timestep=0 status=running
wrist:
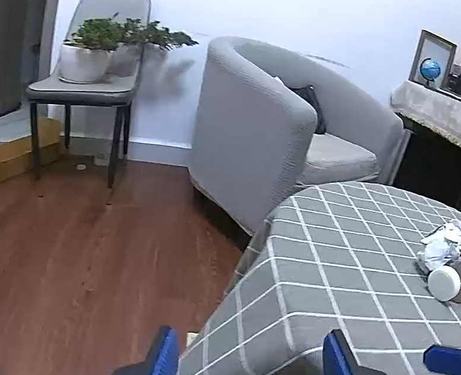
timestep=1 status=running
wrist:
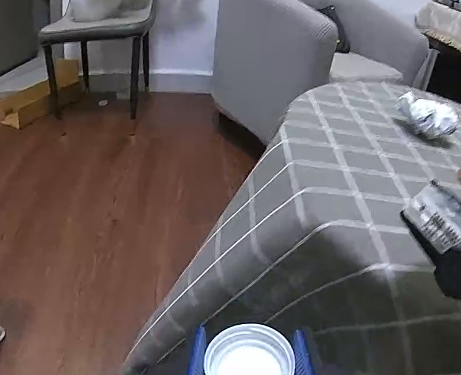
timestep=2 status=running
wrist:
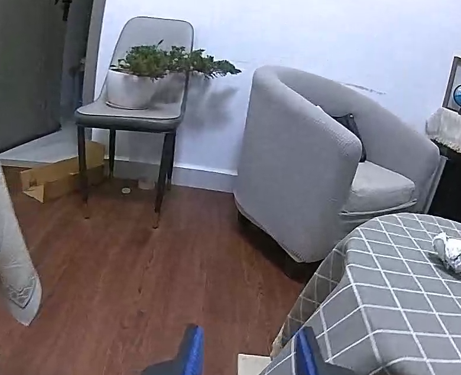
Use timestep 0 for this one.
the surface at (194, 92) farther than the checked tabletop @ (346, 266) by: 5 feet
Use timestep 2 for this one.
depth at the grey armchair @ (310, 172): 4 feet
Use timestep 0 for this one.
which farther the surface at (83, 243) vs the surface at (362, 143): the surface at (362, 143)
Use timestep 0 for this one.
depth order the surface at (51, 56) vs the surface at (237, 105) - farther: the surface at (51, 56)
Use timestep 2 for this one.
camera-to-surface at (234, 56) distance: 5 feet
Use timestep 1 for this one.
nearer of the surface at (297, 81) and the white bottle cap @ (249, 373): the white bottle cap @ (249, 373)
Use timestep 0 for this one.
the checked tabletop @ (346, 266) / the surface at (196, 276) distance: 3 feet
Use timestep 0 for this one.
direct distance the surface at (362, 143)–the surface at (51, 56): 5 feet
